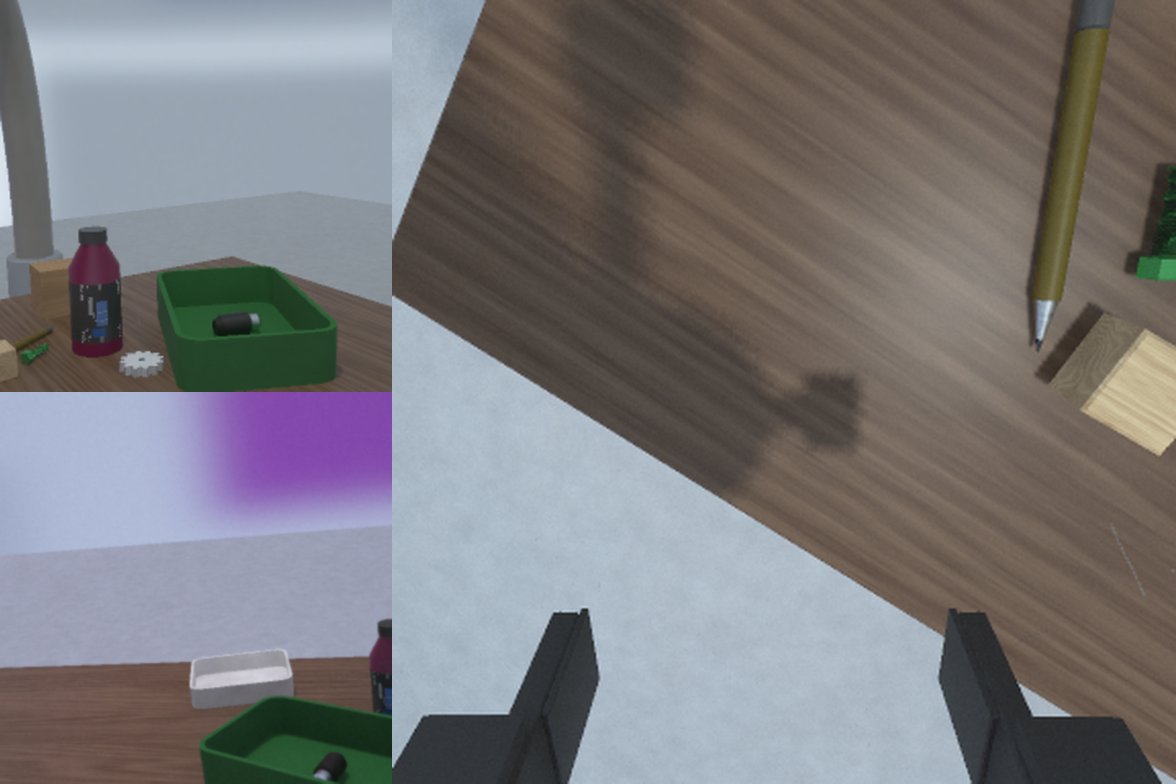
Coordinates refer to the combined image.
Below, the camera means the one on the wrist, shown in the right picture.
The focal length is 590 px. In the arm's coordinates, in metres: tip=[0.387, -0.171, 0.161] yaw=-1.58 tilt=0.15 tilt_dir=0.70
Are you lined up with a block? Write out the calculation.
Block: pixel (1136, 382)
Where the gripper would land: (795, 435)
Offset right in the image ≈ 0.104 m
Offset up in the image ≈ 0.032 m
Image right, in the arm's axes = (cos(yaw), sin(yaw)) = (cos(-1.58), sin(-1.58)) = (-0.009, -1.000)
Image up, in the arm's axes = (-sin(yaw), cos(yaw)) = (1.000, -0.009)
Move = offset right × image right + offset up × image up = 0.104 × (-0.009, -1.000) + 0.032 × (1.000, -0.009) = (0.031, -0.104) m
New position = tip + move = (0.387, -0.171) + (0.031, -0.104) = (0.418, -0.275) m
Distance to move = √(0.031² + (-0.104)²) = 0.109 m
Lined up (within 0.02 m)? 0.109 ≥ 0.02, so no
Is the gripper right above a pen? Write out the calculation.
Pen: pixel (1071, 158)
Where the gripper would land: (795, 435)
Offset right in the image ≈ 0.083 m
Offset up in the image ≈ 0.097 m
Image right, in the arm's axes = (cos(yaw), sin(yaw)) = (cos(-1.58), sin(-1.58)) = (-0.009, -1.000)
Image up, in the arm's axes = (-sin(yaw), cos(yaw)) = (1.000, -0.009)
Move = offset right × image right + offset up × image up = 0.083 × (-0.009, -1.000) + 0.097 × (1.000, -0.009) = (0.096, -0.084) m
New position = tip + move = (0.387, -0.171) + (0.096, -0.084) = (0.483, -0.255) m
Distance to move = √(0.096² + (-0.084)²) = 0.128 m
Lined up (within 0.02 m)? 0.128 ≥ 0.02, so no
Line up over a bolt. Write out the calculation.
Bolt: pixel (1171, 229)
Where the gripper would land: (795, 435)
Offset right in the image ≈ 0.115 m
Offset up in the image ≈ 0.076 m
Image right, in the arm's axes = (cos(yaw), sin(yaw)) = (cos(-1.58), sin(-1.58)) = (-0.009, -1.000)
Image up, in the arm's axes = (-sin(yaw), cos(yaw)) = (1.000, -0.009)
Move = offset right × image right + offset up × image up = 0.115 × (-0.009, -1.000) + 0.076 × (1.000, -0.009) = (0.075, -0.116) m
New position = tip + move = (0.387, -0.171) + (0.075, -0.116) = (0.462, -0.287) m
Distance to move = √(0.075² + (-0.116)²) = 0.138 m
Already lined up (within 0.02 m)? 0.138 ≥ 0.02, so no
